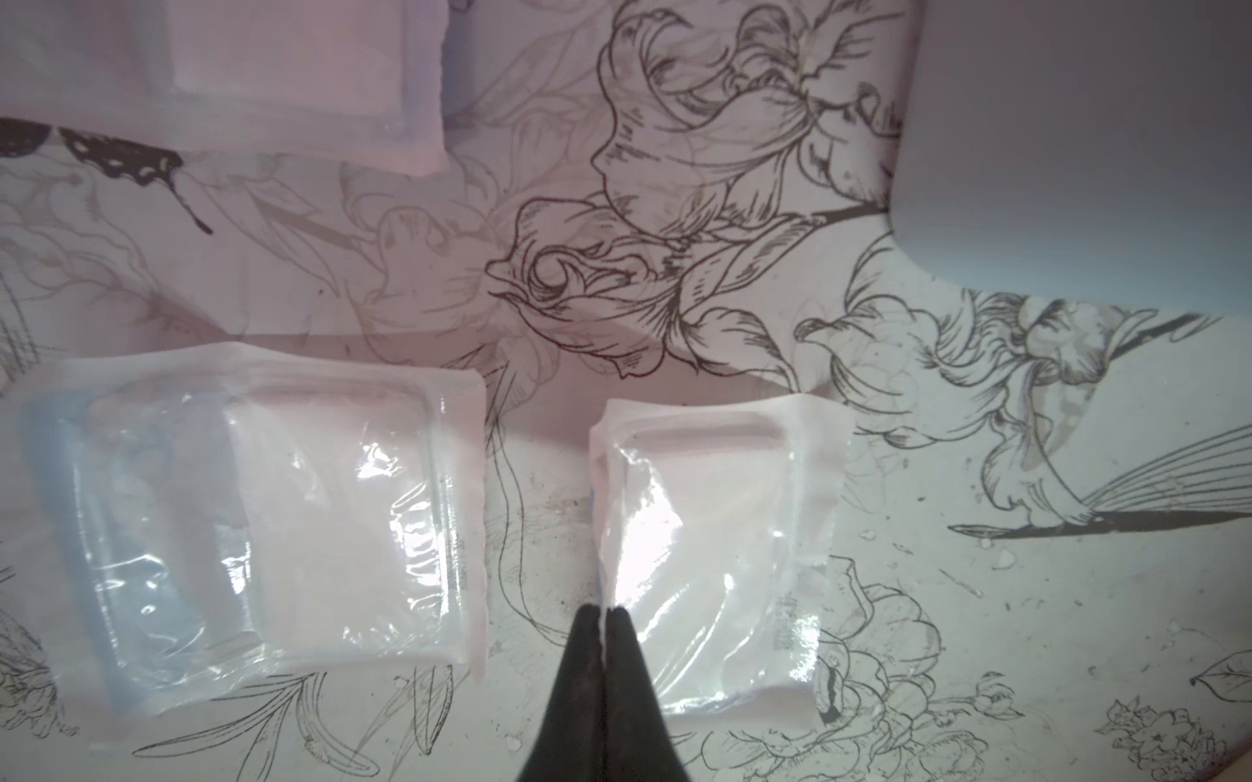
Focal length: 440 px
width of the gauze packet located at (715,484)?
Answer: 73 millimetres
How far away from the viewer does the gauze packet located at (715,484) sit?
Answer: 128 millimetres
